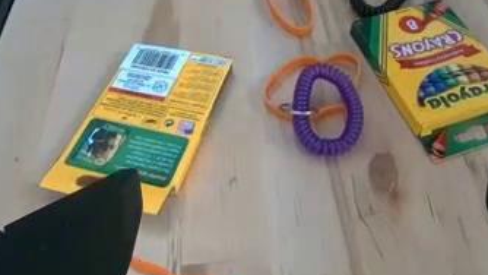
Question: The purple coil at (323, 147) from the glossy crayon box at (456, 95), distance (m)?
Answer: About 0.087 m

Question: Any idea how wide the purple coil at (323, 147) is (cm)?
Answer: About 4.1 cm

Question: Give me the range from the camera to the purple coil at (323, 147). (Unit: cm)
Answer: About 26.5 cm

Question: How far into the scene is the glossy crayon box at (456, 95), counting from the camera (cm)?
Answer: About 28.1 cm

